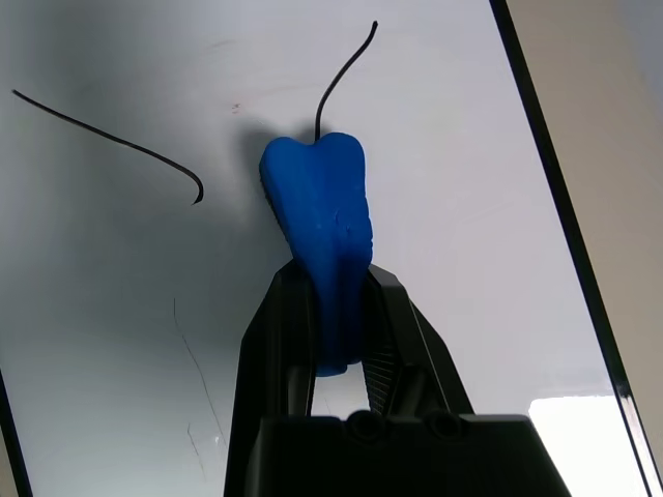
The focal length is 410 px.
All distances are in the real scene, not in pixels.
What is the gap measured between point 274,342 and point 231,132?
4.35 inches

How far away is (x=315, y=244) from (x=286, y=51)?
3.83 inches

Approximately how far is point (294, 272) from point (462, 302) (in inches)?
3.57

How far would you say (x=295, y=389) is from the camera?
0.267 feet

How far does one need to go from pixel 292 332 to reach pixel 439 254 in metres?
0.102

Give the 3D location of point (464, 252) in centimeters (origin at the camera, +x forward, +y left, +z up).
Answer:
(17.5, -6.0, -0.2)

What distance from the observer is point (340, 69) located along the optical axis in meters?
0.172

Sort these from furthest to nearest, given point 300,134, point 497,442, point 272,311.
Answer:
point 300,134 → point 272,311 → point 497,442

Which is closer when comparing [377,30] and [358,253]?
[358,253]

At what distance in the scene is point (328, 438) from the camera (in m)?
0.061

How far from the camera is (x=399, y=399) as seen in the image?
0.088m

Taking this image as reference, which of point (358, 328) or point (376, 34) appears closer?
point (358, 328)

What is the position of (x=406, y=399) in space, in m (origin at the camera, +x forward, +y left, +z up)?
(0.087, -0.017, -0.033)

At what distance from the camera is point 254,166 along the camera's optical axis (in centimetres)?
16.9

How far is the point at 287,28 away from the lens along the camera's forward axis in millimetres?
170

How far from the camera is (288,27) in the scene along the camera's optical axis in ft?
0.556

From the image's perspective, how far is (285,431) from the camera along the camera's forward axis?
0.062m

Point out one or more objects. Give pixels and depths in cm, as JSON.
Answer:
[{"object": "blue eraser", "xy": [316, 211], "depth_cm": 12.0}]
